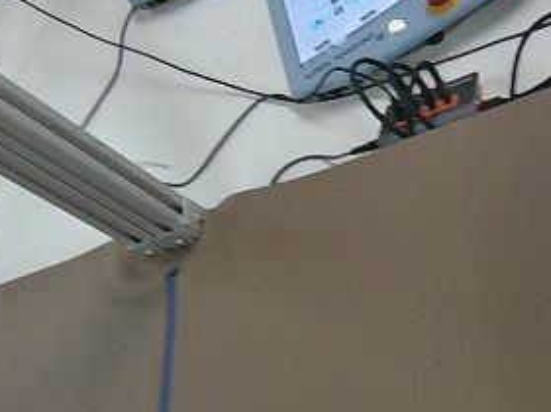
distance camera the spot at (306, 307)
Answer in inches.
26.7 in
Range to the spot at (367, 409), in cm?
61.1 cm
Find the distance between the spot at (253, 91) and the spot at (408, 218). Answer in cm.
37.2 cm
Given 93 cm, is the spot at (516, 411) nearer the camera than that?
yes
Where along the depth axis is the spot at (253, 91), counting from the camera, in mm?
986 mm
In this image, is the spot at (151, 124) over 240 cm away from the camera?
no
